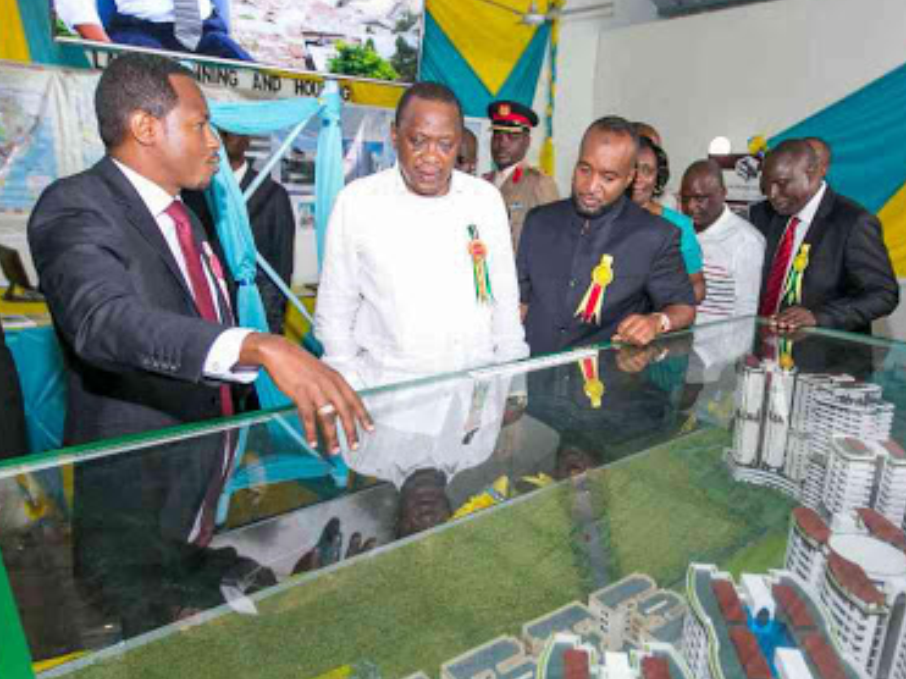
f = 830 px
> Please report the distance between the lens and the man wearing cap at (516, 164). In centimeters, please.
Somewhere near 401.0 centimeters.
